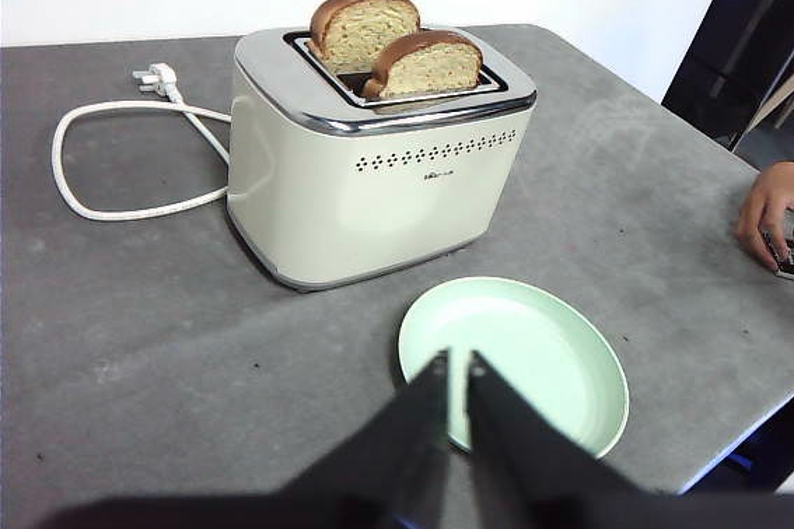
<question>What is the separation between the fingertips and the bread located at column 353, row 25?</question>
<answer>0.442 m.</answer>
